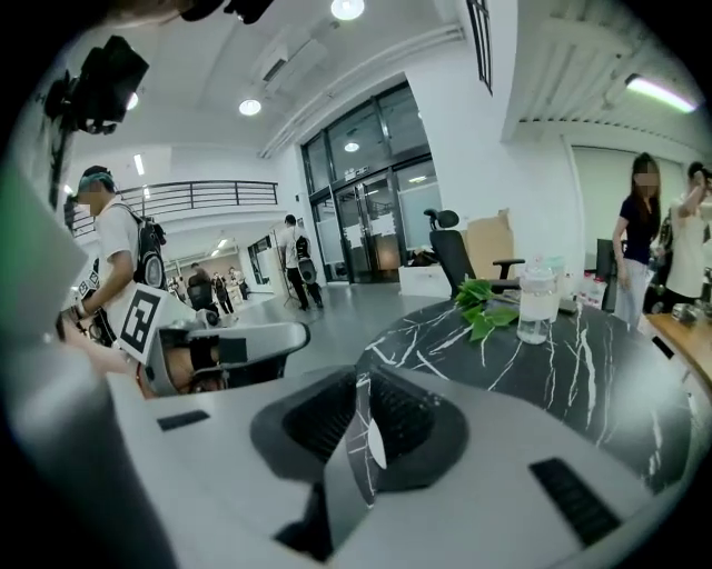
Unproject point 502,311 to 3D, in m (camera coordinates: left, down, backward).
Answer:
(-0.388, 0.083, -0.376)

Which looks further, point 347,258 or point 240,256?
point 240,256

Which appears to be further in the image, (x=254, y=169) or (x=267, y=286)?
(x=267, y=286)

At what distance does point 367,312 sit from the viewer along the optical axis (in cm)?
260.1

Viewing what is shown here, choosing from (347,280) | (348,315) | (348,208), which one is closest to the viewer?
(348,315)

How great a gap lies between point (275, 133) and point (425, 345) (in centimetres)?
634.3

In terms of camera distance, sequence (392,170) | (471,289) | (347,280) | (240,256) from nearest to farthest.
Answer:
(471,289)
(392,170)
(347,280)
(240,256)

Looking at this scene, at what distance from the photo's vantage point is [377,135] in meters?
3.144

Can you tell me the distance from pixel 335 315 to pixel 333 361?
1.168 meters

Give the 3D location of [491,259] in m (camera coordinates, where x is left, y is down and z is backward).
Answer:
(-2.157, -0.363, -2.352)

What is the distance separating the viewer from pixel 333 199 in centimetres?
403.9

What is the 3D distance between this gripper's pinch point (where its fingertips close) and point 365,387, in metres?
0.271

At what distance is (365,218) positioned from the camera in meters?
3.864

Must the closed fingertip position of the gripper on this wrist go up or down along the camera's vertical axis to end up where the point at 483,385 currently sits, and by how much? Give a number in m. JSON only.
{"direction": "down", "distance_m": 0.141}

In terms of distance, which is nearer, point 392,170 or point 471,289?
point 471,289

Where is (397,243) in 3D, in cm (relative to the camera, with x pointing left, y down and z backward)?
(-82.1, -82.9, -360.3)

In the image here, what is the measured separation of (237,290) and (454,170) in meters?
6.733

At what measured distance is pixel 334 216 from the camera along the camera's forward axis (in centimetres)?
429.1

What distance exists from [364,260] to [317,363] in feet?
9.733

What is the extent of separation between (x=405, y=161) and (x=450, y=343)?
3732 millimetres

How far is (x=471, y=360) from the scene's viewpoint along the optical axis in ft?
1.026

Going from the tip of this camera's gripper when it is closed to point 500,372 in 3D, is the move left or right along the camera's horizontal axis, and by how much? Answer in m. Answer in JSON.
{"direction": "right", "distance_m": 0.285}

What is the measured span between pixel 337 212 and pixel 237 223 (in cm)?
276.4

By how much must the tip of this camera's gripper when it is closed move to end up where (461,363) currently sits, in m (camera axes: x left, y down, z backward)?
(-0.227, 0.128, -0.207)

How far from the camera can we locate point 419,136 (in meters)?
2.657

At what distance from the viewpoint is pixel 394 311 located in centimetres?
243.7

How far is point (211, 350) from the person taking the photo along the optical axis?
106mm
